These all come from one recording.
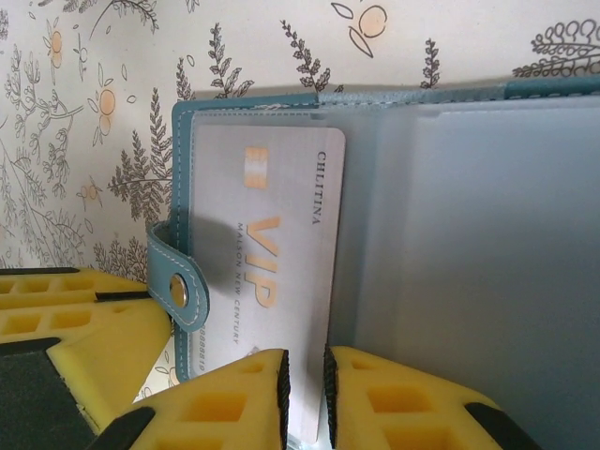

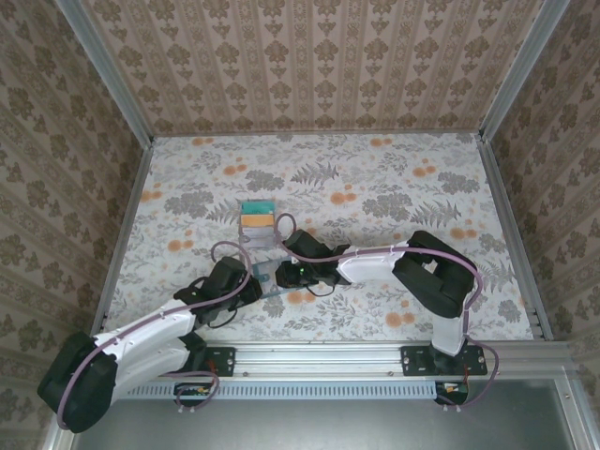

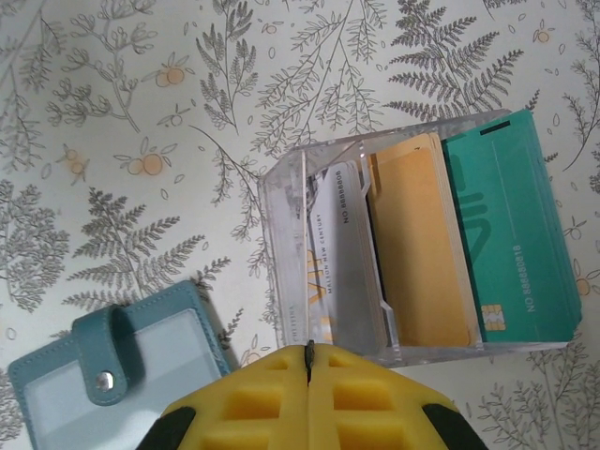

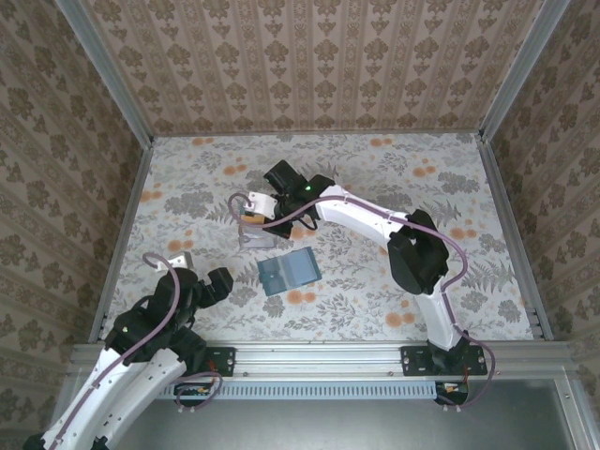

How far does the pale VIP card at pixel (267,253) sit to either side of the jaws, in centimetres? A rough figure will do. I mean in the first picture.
left: 1
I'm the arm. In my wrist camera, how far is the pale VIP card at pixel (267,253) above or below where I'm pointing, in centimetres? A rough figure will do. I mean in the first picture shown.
up: 2
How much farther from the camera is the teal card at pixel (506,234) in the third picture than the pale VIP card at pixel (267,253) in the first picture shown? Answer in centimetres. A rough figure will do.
5
